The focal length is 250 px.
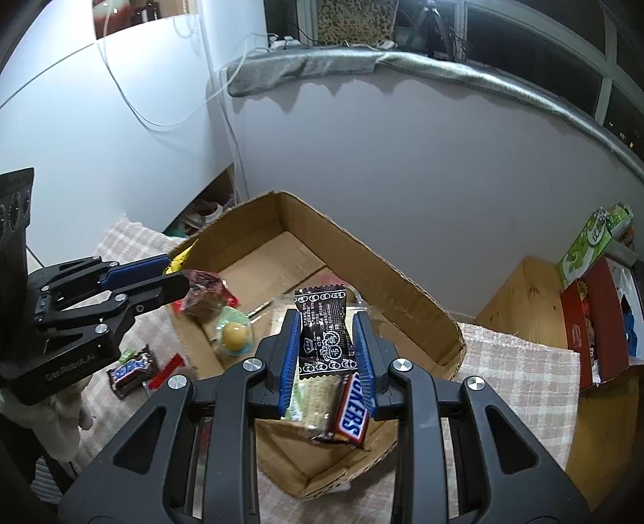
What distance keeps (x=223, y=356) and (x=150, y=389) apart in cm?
9.2

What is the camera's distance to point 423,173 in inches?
21.34

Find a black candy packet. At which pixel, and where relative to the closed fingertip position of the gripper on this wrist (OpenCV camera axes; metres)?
[325, 333], offset (0.000, 0.002, -0.010)

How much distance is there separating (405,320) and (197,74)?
0.722 metres

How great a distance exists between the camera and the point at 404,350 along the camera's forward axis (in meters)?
0.208

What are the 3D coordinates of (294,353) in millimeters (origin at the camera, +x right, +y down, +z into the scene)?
(-12, 39, 93)

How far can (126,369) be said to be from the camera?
185 mm

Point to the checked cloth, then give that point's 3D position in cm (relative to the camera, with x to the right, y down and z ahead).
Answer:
(517, 389), at (19.7, 13.7, 16.6)

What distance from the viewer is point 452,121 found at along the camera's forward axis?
421 mm

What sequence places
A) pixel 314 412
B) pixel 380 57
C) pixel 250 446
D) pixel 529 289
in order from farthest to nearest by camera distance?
pixel 529 289 → pixel 380 57 → pixel 314 412 → pixel 250 446

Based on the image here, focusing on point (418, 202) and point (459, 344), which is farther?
point (418, 202)

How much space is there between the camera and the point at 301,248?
29.5 cm

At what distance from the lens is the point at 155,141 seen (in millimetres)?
445

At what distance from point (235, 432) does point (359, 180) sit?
64.0cm

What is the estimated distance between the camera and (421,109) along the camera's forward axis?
0.434 m

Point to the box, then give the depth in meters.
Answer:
(290,451), 0.157 meters

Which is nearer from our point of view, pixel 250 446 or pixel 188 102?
pixel 250 446

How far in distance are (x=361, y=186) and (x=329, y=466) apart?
0.617 meters

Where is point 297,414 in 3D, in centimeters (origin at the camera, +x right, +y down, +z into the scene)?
(-1.8, 11.4, 15.1)

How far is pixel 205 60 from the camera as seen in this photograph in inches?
18.28
